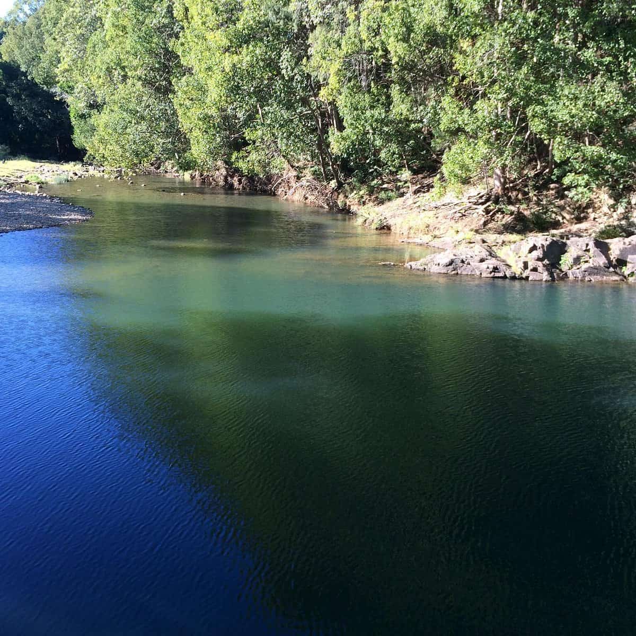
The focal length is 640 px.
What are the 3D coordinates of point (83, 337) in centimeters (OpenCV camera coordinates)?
(-485, 41, 1332)

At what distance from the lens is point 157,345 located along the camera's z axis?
1292 centimetres

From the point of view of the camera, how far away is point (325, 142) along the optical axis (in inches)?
1287

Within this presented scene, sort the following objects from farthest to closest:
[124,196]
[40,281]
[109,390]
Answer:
[124,196], [40,281], [109,390]

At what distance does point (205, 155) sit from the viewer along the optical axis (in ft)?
122

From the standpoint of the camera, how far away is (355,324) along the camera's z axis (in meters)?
14.5

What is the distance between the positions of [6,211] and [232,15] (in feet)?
48.1

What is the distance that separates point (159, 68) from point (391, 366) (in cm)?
3648

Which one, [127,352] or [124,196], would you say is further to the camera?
[124,196]

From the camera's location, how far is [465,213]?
79.8 feet

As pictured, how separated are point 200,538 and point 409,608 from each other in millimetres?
2385

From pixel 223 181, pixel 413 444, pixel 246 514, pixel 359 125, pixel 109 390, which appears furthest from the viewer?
pixel 223 181

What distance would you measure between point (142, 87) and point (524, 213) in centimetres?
2916

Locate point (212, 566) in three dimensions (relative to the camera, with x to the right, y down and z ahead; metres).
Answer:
(-1.07, 2.52, 6.55)

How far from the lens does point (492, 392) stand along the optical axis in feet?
36.1

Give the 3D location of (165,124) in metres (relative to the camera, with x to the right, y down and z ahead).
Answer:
(-9.79, -12.37, 41.28)

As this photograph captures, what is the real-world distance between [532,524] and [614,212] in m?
16.5

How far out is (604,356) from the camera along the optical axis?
12.7 metres

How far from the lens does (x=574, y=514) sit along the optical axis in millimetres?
7504

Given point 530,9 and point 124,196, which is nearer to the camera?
point 530,9

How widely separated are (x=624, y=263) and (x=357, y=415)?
12139 millimetres

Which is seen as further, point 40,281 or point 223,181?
point 223,181

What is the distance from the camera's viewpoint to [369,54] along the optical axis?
24.7m
